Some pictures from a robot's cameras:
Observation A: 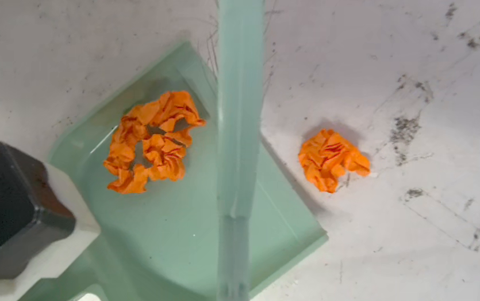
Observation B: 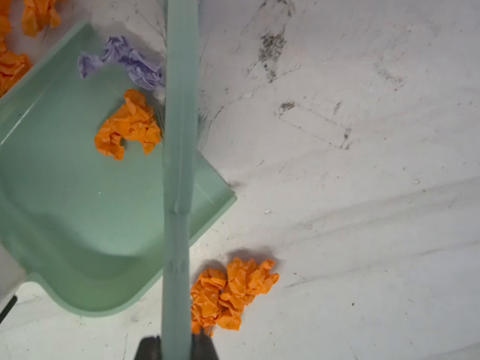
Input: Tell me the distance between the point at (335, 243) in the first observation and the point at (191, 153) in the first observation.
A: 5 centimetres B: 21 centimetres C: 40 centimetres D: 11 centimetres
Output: D: 11 centimetres
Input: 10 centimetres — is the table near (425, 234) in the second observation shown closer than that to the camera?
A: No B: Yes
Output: A: No
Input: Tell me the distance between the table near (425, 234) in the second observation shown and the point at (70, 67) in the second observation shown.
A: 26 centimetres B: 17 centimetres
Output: A: 26 centimetres
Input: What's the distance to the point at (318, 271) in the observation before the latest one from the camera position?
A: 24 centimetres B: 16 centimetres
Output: A: 24 centimetres
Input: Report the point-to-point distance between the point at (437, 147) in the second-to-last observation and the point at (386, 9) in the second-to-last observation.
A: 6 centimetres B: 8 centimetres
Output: B: 8 centimetres
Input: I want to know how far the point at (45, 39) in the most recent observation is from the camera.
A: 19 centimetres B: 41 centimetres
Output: A: 19 centimetres
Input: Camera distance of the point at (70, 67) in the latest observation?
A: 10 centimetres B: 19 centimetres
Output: B: 19 centimetres
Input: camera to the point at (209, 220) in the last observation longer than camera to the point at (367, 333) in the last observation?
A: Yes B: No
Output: B: No
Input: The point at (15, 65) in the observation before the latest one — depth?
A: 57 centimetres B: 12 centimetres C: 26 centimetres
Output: C: 26 centimetres
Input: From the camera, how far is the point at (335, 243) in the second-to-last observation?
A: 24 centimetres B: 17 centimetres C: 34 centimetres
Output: A: 24 centimetres
